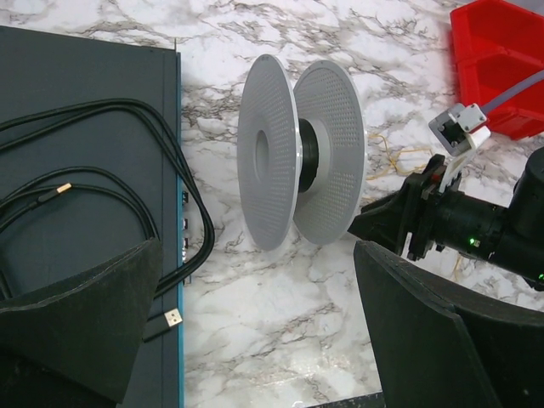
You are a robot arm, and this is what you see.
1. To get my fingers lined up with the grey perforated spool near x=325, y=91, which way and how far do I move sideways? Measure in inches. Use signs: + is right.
2.3
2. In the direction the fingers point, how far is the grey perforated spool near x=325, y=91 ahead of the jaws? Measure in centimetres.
22.5
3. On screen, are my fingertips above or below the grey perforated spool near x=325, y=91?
below
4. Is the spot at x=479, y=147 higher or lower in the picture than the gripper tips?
higher
